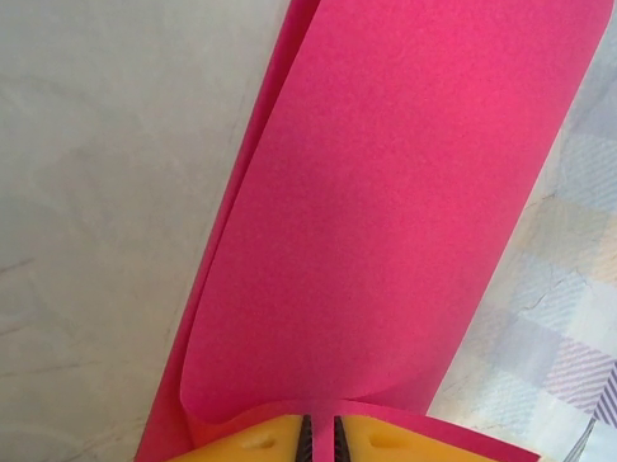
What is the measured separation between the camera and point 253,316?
74mm

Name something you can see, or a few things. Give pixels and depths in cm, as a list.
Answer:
- paper [414, 174]: 9.2 cm

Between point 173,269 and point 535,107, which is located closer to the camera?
point 173,269

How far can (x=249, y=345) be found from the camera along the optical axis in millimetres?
76

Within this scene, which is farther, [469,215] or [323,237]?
[469,215]

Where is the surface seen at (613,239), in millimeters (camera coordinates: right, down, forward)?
(176, 5, 282)

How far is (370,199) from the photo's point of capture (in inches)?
3.33

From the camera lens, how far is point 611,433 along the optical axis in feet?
2.045

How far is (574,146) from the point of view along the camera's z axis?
16.5cm

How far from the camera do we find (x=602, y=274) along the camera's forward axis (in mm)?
293

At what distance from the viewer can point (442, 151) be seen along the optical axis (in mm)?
96

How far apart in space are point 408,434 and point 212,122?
0.182ft

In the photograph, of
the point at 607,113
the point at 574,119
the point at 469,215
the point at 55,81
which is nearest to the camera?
the point at 55,81

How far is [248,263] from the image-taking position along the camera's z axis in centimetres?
7.0

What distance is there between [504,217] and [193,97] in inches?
3.73

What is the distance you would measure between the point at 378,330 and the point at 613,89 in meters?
0.143

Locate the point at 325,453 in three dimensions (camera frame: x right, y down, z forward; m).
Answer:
(0.004, 0.046, 0.100)
